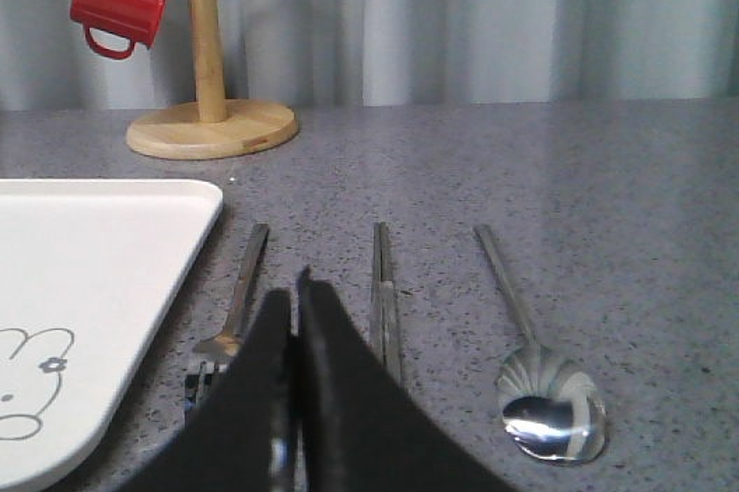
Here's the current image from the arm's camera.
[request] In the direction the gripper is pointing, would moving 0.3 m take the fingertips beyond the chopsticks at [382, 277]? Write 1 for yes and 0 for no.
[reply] 1
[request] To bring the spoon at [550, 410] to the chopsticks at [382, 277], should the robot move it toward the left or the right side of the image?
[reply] left
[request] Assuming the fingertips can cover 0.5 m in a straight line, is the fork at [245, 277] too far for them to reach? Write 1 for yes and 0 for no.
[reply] 0
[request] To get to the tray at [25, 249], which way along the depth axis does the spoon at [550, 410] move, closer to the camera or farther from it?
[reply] farther
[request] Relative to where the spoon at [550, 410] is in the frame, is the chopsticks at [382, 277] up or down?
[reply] up
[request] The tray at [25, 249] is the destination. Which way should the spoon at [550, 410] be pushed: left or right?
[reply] left
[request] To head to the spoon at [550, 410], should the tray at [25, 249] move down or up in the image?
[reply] down
